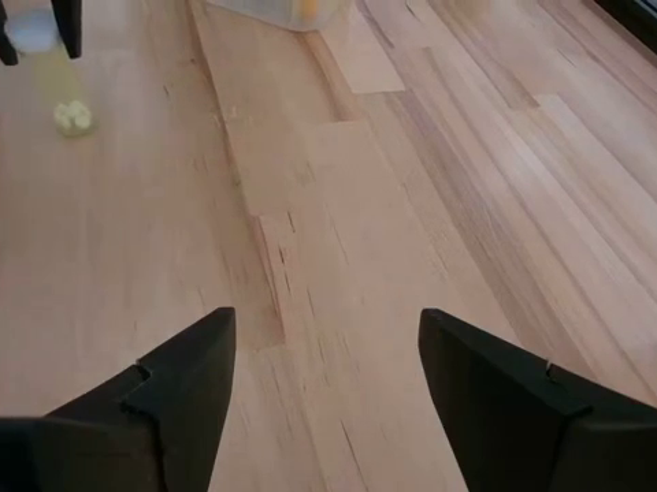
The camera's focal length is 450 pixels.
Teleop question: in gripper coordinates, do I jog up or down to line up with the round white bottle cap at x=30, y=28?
up
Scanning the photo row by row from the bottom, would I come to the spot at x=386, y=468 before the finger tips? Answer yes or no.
yes
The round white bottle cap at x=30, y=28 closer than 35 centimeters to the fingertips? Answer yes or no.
yes
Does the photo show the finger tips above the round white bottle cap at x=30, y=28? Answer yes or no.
no
